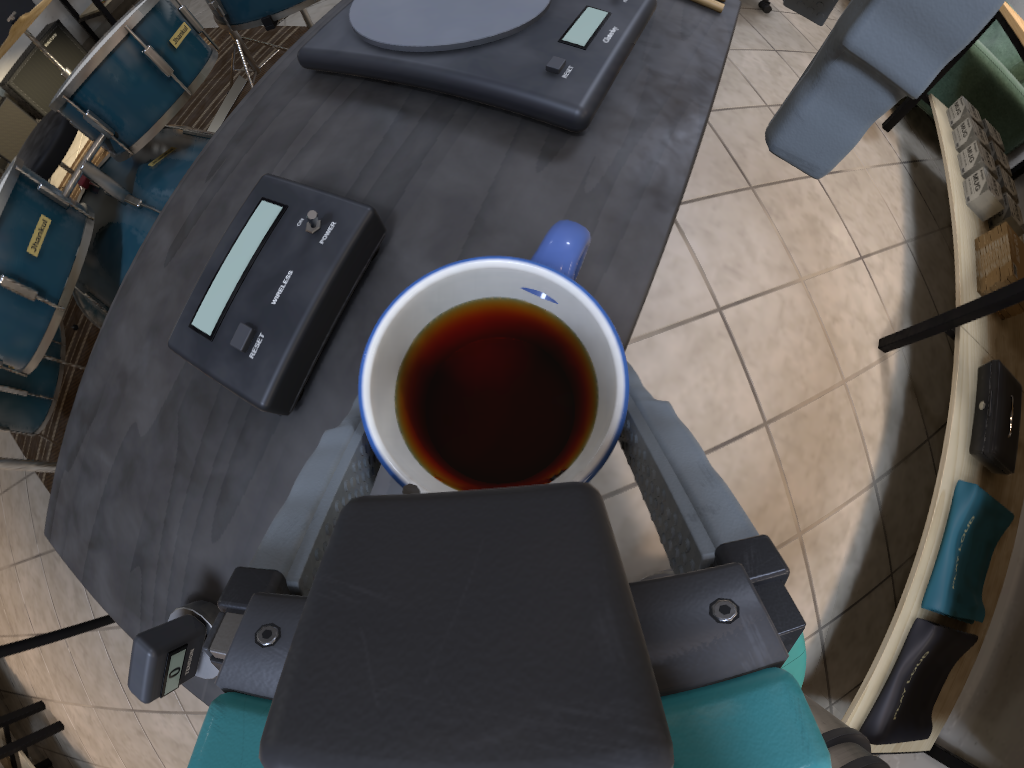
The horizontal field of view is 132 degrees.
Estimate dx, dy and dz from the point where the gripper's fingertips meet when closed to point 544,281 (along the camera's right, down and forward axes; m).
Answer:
(0.016, -0.033, -0.034)

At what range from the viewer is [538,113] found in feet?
0.983

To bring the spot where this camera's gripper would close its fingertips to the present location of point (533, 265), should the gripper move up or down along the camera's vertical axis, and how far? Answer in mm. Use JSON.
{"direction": "up", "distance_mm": 37}

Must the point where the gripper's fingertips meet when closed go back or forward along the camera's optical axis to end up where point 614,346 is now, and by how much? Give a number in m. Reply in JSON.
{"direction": "back", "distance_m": 0.041}

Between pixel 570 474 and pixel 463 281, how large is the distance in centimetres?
7.0

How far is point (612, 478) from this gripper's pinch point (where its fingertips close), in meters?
0.849

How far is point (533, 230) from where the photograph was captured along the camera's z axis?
0.304m

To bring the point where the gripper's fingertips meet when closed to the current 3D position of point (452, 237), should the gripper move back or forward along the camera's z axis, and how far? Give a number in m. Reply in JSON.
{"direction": "forward", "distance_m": 0.136}

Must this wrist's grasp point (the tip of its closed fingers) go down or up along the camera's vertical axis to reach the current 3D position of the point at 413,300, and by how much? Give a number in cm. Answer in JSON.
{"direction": "up", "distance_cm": 2.7}

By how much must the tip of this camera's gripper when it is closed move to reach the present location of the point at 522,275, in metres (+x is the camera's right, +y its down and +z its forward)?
(0.009, -0.036, -0.032)

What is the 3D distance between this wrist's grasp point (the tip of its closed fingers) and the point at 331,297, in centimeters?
15.5

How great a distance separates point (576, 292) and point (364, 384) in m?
0.069

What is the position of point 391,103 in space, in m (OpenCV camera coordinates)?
(-0.107, -0.249, 0.329)

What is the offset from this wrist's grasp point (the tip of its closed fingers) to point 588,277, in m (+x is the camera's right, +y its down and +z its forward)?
(0.059, -0.075, 0.129)

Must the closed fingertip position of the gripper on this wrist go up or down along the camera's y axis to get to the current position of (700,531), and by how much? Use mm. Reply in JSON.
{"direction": "down", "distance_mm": 28}

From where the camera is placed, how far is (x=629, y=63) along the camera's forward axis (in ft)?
1.107

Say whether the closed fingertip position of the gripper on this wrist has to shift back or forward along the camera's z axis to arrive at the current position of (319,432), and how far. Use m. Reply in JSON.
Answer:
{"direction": "forward", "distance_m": 0.113}

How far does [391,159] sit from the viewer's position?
0.318 meters

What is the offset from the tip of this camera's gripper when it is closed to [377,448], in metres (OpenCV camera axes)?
(-0.033, 0.017, -0.046)

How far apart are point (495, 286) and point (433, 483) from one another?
0.068 m
